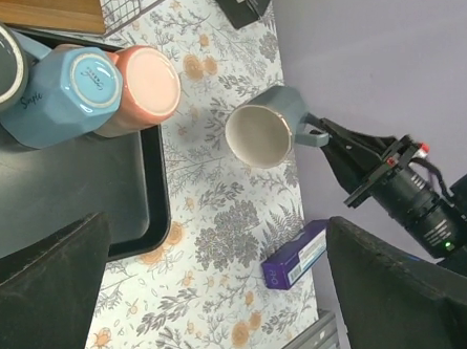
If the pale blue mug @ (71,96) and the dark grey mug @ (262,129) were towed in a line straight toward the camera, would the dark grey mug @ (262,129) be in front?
no

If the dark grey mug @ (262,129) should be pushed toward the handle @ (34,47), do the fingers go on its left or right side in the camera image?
right

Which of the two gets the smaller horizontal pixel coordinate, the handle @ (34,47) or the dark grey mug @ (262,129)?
the handle

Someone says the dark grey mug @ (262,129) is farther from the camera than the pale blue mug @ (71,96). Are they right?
yes

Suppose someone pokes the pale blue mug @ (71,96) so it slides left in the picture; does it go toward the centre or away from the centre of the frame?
away from the centre

